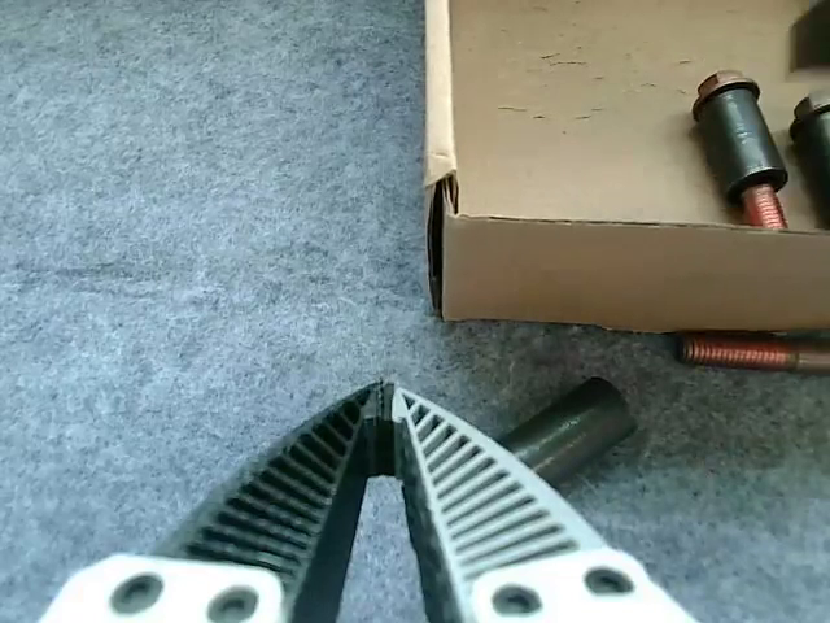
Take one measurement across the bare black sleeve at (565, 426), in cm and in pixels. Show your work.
Actual size ≈ 1.6 cm
Edge pixels: (551, 405), (589, 461)
Size in pixels = √((589 - 551)² + (461 - 405)²) = 68 px
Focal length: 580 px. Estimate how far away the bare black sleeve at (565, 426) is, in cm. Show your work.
Distance from the camera = focal length × actual size / size in pixels = 580 × 1.6 / 68 = 13.6 cm
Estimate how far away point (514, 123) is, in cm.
19.9
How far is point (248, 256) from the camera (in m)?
0.18
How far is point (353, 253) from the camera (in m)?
0.18
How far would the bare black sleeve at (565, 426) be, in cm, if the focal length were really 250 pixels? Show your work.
Distance from the camera = focal length × actual size / size in pixels = 250 × 1.6 / 68 = 5.9 cm
